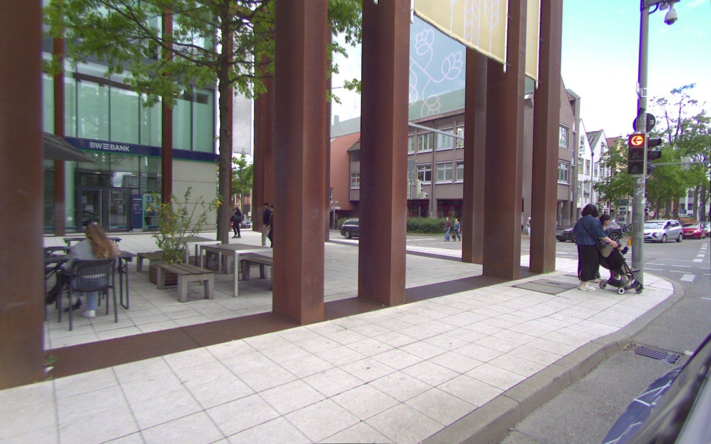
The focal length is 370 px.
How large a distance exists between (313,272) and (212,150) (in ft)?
53.3

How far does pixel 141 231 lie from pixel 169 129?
17.7 feet

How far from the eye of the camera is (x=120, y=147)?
62.8 ft

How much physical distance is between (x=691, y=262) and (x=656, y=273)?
5.47 meters

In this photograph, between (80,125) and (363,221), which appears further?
(80,125)

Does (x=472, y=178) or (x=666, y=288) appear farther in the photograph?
(x=472, y=178)

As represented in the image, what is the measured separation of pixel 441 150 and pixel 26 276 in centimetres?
3995

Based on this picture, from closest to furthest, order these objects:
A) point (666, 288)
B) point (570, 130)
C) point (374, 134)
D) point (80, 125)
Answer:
point (374, 134), point (666, 288), point (80, 125), point (570, 130)

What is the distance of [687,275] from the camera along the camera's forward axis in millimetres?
9772

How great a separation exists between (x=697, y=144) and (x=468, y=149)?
155 ft

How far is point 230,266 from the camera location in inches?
340

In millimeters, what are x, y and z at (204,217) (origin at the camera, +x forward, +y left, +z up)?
(7492, 2986, 2)

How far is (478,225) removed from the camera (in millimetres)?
10842

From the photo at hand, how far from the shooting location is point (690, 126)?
40.8m

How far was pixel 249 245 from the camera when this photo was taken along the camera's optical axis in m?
7.23

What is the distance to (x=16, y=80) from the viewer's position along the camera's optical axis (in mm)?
2813

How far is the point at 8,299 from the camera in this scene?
559 cm

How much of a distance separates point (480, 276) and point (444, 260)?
268cm

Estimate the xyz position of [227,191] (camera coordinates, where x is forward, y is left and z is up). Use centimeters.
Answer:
(1066, 359, 73)

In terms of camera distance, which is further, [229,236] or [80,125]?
[80,125]

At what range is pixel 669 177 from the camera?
111 feet

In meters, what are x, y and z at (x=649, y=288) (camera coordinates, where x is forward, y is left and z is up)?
(7.38, -6.00, -1.37)

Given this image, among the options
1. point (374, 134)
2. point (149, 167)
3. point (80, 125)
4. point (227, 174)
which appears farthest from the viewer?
point (149, 167)
